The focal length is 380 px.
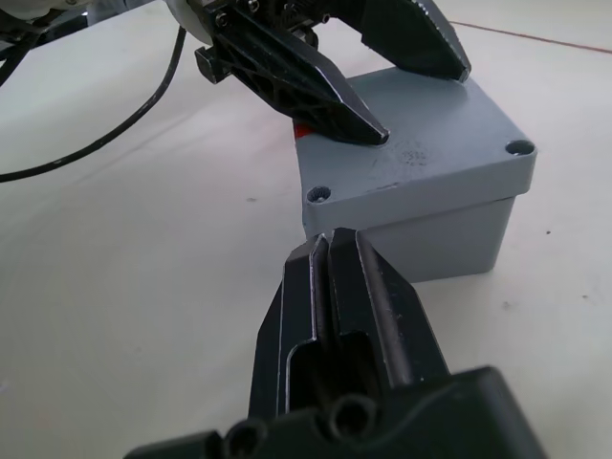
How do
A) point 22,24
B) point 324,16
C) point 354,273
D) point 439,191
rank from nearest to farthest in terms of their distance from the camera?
1. point 354,273
2. point 439,191
3. point 324,16
4. point 22,24

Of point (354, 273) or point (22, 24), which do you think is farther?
point (22, 24)

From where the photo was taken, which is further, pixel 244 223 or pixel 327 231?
pixel 244 223

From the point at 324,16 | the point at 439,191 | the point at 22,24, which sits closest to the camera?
the point at 439,191

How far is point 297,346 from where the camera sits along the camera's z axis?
0.211ft

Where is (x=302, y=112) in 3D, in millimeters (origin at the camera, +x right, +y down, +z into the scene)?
(-2, -41, 133)

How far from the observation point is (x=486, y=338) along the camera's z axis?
138mm

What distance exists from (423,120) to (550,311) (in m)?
0.089

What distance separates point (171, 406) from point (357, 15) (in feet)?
0.545

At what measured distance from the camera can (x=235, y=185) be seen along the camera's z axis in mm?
214

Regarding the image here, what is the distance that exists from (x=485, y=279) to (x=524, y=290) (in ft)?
0.050

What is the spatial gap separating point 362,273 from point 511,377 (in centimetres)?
9.6

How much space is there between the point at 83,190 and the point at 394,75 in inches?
7.07

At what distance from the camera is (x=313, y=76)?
0.123 metres

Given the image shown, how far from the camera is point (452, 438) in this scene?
0.045 m

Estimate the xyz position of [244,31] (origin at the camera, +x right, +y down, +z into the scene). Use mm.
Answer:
(-23, -71, 134)

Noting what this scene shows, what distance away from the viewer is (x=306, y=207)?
4.35 inches

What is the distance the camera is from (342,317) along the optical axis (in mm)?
65

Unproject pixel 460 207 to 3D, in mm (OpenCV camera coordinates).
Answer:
(48, -6, 116)

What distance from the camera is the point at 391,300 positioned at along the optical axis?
0.220 ft

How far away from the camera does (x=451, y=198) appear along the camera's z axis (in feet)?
0.370

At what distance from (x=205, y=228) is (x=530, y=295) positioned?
149 mm

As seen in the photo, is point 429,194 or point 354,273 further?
point 429,194
